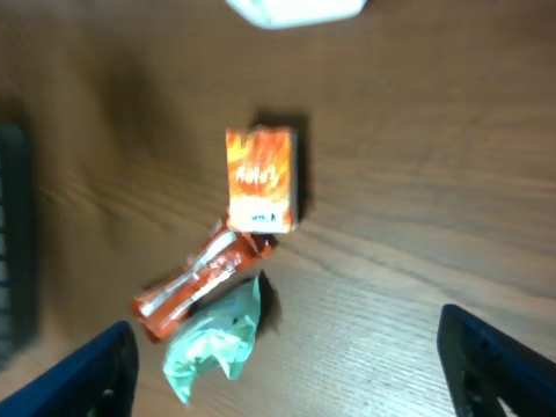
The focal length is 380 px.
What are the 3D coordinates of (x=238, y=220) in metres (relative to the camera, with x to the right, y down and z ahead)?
(-0.029, 0.009, 0.278)

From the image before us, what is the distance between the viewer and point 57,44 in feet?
1.413

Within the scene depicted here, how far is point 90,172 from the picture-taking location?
0.424 m

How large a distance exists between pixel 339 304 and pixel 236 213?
10.3 centimetres

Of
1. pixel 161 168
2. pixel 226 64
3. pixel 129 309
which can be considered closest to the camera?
pixel 226 64

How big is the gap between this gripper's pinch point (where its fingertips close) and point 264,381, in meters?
0.263

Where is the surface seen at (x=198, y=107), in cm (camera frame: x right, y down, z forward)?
(-7.0, -9.0, 33.2)

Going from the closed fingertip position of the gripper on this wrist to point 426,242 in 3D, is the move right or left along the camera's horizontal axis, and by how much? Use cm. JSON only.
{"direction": "right", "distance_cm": 9.8}

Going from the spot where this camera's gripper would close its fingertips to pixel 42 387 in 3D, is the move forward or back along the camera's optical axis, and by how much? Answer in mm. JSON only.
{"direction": "back", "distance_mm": 31}

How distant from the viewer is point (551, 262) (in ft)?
0.698

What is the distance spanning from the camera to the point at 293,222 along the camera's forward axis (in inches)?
10.71

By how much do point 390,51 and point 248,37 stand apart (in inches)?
4.57

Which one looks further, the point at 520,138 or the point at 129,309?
the point at 129,309

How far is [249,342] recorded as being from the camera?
29.1cm

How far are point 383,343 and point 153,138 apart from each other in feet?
0.901

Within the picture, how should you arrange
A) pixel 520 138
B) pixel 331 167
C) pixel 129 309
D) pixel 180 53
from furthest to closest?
1. pixel 129 309
2. pixel 180 53
3. pixel 331 167
4. pixel 520 138

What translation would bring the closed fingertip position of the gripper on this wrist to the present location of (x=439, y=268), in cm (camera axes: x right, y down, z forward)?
(10.6, 0.4, 14.9)

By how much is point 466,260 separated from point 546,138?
0.083 meters

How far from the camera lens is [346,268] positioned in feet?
0.912

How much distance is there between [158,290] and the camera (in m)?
0.359

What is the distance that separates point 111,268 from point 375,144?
1.067 ft

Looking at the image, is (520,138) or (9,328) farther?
(9,328)

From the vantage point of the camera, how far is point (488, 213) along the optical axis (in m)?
0.226

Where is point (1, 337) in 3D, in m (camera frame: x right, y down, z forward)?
(-0.352, 0.165, 0.474)

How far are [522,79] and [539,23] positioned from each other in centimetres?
2.9

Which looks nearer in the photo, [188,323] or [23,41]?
[188,323]

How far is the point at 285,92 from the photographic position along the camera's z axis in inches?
11.28
